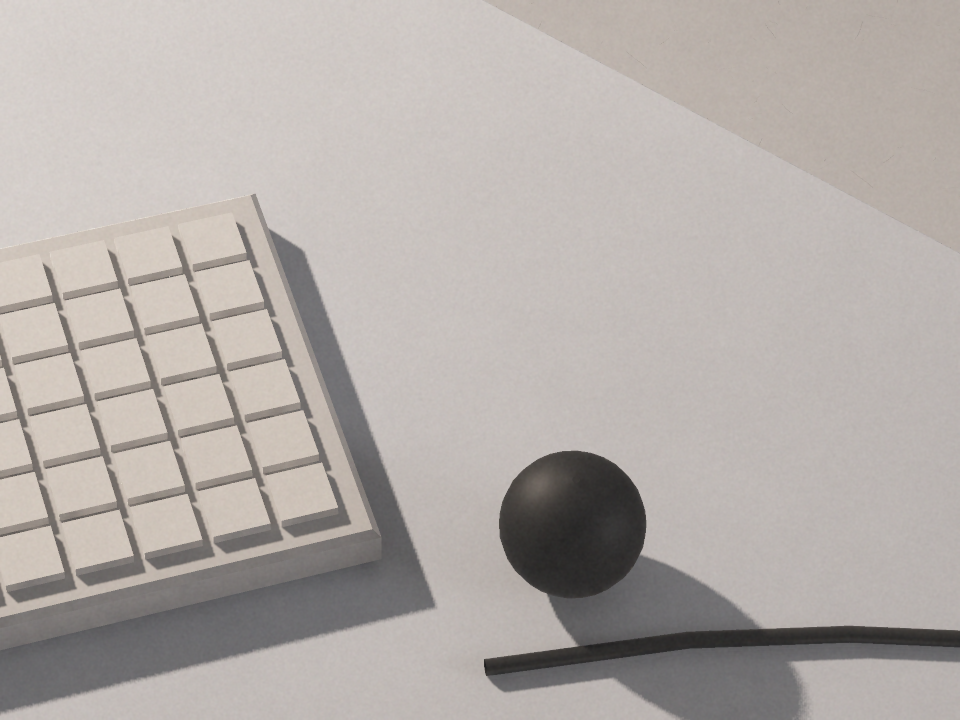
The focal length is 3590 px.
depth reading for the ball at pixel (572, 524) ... 95.0 cm
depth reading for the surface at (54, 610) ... 95.6 cm
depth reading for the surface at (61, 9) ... 111.4 cm
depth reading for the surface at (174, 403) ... 99.6 cm
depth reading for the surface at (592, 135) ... 108.7 cm
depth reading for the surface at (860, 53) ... 226.7 cm
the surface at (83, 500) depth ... 97.4 cm
